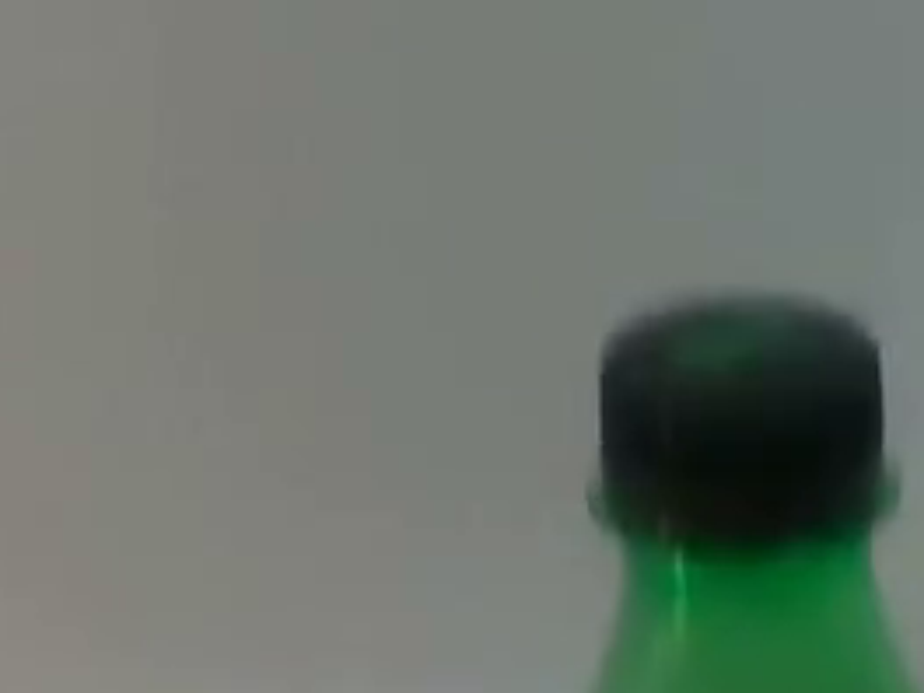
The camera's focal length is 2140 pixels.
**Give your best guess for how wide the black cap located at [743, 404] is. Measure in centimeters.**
~3 cm.

